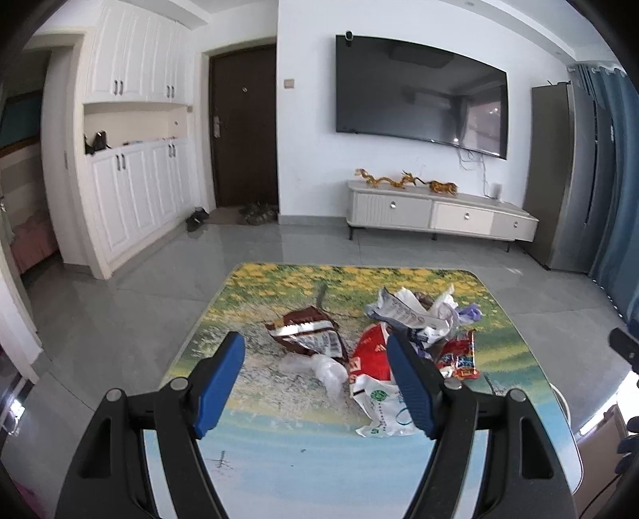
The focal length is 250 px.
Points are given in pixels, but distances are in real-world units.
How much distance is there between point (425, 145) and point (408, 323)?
1891 mm

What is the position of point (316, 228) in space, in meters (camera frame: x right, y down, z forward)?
(0.004, -0.341, 2.058)

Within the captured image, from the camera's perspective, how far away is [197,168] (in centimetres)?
232.9

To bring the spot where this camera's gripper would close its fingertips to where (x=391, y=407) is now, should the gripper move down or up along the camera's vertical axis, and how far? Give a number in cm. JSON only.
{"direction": "down", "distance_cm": 11.1}

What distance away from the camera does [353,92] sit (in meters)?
1.49

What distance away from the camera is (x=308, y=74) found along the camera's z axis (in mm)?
1509

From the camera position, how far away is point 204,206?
2560 mm

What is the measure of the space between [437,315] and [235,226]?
6.917ft

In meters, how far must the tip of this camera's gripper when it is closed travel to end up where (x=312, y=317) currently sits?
0.22

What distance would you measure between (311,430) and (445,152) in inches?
84.57

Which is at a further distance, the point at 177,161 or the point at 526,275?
the point at 177,161

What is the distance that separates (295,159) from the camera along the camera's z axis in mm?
1876

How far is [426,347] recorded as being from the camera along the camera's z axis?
298 millimetres

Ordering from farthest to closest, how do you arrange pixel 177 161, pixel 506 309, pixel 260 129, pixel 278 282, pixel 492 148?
pixel 260 129 > pixel 177 161 > pixel 492 148 > pixel 506 309 > pixel 278 282

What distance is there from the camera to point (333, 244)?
1779 mm

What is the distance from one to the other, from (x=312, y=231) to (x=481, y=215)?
4.661ft

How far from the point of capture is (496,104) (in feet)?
4.31

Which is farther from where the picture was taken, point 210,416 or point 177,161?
point 177,161

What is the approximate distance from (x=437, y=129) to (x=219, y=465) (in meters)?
2.19

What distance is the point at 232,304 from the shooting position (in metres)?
0.43

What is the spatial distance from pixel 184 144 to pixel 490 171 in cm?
304.6

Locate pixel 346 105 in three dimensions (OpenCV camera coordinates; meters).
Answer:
(0.228, -1.241, 1.553)

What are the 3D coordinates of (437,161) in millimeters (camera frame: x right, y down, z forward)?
(1010, -902, 1725)

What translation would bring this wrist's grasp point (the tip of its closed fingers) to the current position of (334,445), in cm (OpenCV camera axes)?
(2.0, 15.2, 8.1)

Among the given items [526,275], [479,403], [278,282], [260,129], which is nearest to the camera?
[479,403]

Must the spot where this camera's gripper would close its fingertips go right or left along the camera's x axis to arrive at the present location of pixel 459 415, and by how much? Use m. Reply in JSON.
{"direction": "right", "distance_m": 0.043}

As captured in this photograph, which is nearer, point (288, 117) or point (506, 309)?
point (506, 309)
